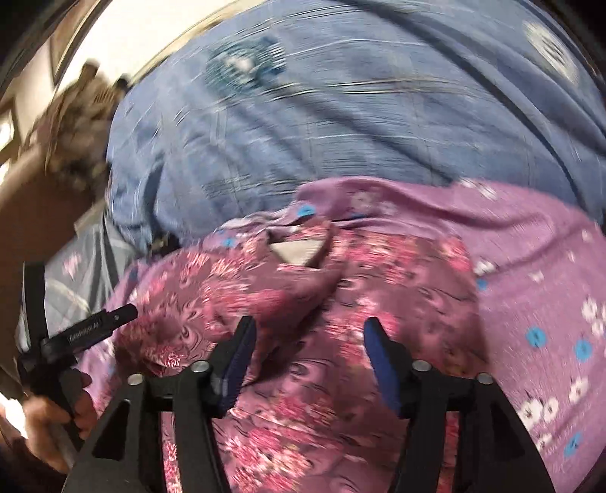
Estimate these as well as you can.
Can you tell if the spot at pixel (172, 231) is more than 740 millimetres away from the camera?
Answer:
No
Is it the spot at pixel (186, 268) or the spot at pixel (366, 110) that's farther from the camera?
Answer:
The spot at pixel (186, 268)
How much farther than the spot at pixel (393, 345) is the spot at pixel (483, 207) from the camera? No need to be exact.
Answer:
107 millimetres
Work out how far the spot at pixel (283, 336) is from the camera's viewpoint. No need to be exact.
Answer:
195 millimetres
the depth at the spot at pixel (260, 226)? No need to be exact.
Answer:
343 millimetres
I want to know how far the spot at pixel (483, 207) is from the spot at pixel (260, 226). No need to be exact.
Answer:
300 millimetres
